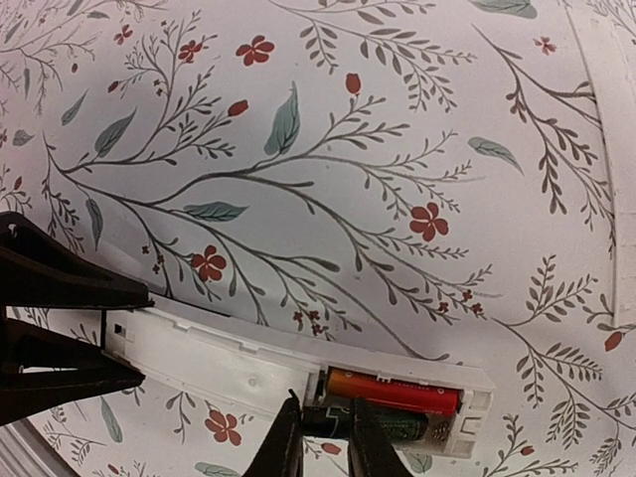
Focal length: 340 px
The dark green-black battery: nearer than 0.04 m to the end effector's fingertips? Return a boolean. true
